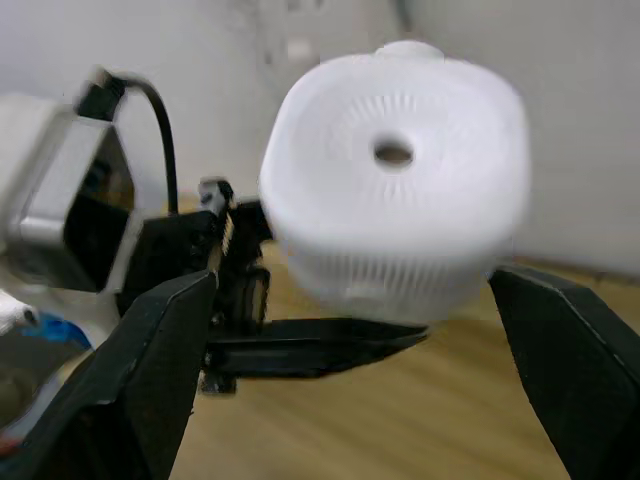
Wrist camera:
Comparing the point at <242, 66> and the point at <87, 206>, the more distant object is the point at <242, 66>.
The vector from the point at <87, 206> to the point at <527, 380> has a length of 118 mm.
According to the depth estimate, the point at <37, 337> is 164 mm from the camera.
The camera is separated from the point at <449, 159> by 81 mm.
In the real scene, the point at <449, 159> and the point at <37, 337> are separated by 179 mm, point to point.
